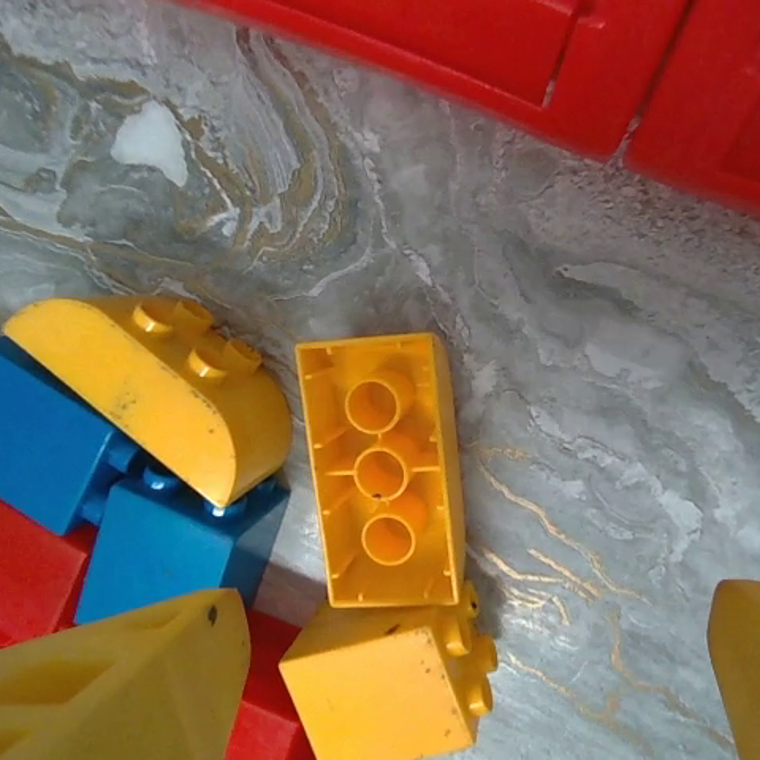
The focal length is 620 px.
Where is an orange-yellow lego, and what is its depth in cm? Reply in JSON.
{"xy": [377, 395], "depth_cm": 14.5}
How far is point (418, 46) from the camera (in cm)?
11.4
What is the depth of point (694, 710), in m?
0.166
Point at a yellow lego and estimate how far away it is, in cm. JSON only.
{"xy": [182, 388], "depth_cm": 13.4}
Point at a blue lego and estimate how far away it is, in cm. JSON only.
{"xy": [43, 452], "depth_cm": 14.0}
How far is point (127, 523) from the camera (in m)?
0.141
